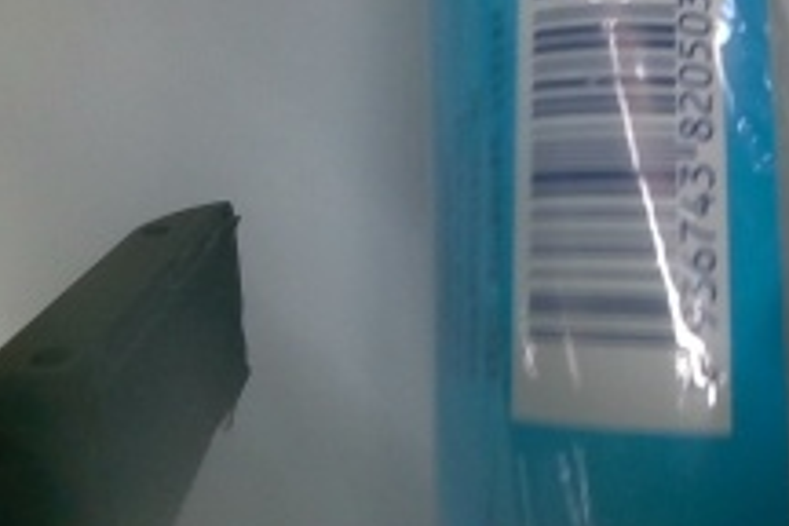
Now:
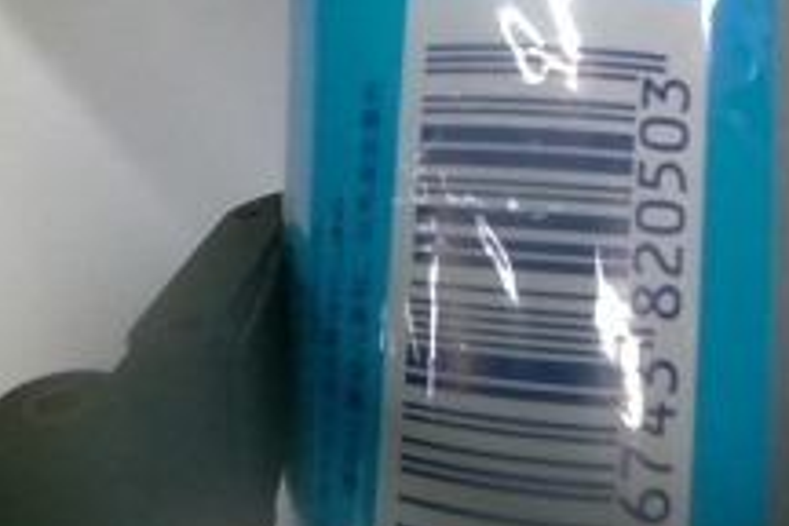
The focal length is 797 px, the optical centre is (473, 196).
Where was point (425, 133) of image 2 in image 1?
moved
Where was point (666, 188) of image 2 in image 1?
moved
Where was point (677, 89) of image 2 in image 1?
moved
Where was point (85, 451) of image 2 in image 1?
on the gripper
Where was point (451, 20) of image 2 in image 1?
moved
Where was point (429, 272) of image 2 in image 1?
moved
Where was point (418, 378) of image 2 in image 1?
moved
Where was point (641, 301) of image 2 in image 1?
moved
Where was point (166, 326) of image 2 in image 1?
on the gripper
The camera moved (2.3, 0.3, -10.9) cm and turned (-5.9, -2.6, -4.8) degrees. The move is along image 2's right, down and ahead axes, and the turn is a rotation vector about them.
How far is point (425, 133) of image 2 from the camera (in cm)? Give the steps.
In image 1: it moved, so can't triangulate
Depth by eye ~ 7.0 cm
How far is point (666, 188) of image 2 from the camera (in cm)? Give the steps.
In image 1: it moved, so can't triangulate
Depth by eye ~ 6.8 cm
